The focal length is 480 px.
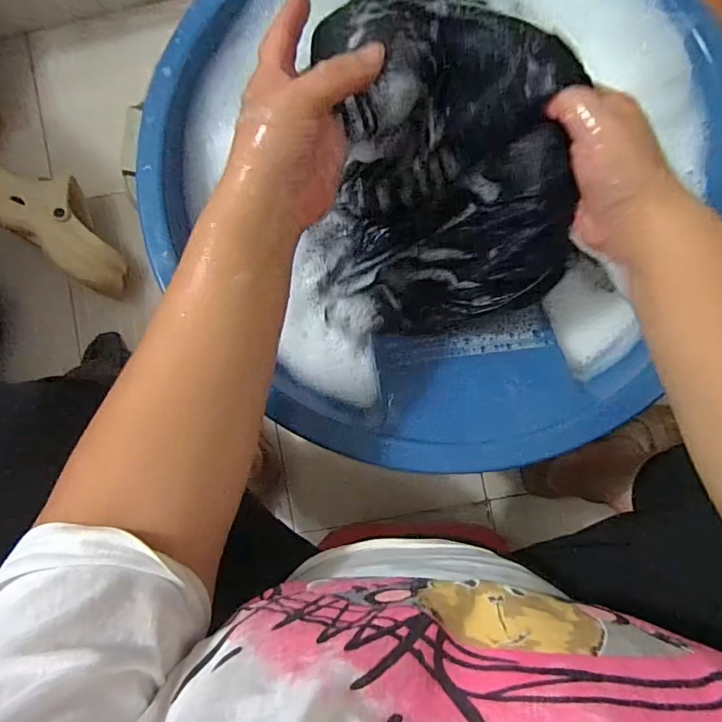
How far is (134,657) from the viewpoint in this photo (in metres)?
0.189

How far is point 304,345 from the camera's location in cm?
43.8

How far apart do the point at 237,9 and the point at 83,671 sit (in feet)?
1.632

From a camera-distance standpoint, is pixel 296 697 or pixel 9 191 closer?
pixel 296 697

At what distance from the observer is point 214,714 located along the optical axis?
15.9cm

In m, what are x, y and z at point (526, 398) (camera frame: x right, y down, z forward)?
(0.135, 0.032, 0.395)

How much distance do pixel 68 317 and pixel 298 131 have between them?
68.3cm

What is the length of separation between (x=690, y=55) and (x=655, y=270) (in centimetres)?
25.8

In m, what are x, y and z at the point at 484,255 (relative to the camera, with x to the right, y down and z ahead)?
(0.090, -0.075, 0.360)

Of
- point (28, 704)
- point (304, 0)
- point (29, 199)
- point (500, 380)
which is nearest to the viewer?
point (28, 704)

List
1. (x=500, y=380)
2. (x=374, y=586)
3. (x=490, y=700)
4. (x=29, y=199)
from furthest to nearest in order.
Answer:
(x=29, y=199) > (x=500, y=380) > (x=374, y=586) > (x=490, y=700)

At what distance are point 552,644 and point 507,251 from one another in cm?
25.1

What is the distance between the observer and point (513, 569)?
325 mm

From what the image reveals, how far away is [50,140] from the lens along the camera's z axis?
85.9 centimetres

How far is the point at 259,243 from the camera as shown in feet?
0.888

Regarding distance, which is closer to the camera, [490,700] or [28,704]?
[28,704]

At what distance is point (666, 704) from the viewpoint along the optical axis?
172 millimetres

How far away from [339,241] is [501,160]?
175 millimetres

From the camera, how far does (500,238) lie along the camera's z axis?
349 millimetres

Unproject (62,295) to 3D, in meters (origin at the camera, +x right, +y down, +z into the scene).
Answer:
(-0.483, -0.104, 0.777)

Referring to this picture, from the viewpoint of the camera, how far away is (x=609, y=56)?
43.0 centimetres

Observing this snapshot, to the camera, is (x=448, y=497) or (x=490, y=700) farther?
(x=448, y=497)

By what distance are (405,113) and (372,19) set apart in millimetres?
54
